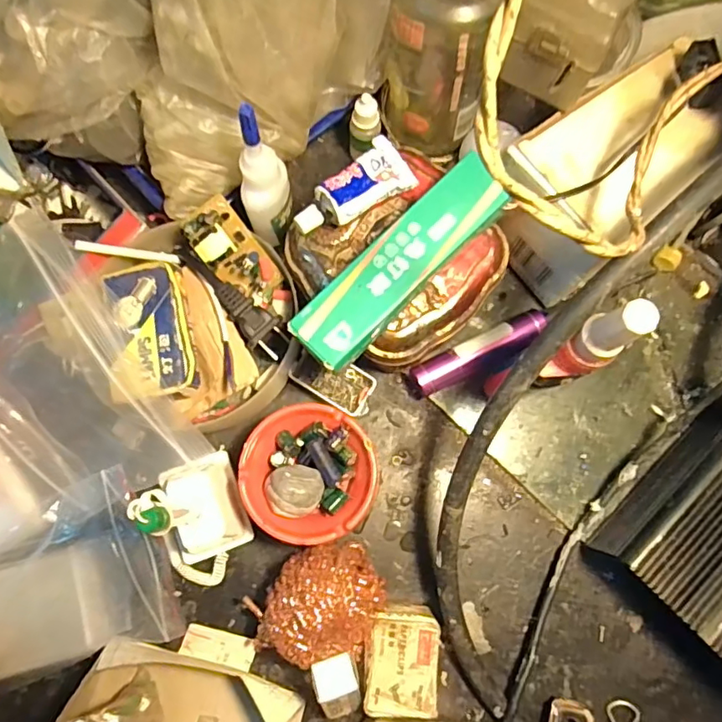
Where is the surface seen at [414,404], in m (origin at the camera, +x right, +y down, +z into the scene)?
(0.036, 0.029, 0.370)

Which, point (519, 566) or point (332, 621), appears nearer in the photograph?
point (332, 621)

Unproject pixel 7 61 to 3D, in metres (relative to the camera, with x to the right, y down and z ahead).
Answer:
(-0.179, -0.152, 0.279)

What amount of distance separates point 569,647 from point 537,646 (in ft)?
0.08

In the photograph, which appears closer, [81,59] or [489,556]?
[81,59]

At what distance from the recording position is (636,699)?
33.7cm

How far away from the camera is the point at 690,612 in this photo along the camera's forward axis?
0.957ft

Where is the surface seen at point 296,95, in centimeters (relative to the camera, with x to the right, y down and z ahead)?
(-3.5, -14.7, 30.5)

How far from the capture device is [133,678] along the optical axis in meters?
0.33

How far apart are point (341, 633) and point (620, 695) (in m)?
0.18

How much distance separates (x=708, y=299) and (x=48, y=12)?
1.381 ft

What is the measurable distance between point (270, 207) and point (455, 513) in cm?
21.0

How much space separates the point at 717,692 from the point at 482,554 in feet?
0.53

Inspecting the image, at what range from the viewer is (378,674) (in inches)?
12.46

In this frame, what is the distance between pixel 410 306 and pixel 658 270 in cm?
18.7

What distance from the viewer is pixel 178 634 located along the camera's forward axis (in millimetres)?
330

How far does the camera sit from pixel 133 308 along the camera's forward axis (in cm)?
33.2

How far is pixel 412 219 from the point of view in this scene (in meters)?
0.30

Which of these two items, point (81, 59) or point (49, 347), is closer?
point (81, 59)

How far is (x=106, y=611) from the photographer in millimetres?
328

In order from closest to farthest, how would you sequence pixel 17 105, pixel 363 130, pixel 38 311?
pixel 17 105, pixel 38 311, pixel 363 130

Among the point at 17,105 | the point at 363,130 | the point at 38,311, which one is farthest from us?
the point at 363,130

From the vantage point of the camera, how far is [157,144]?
1.055 ft
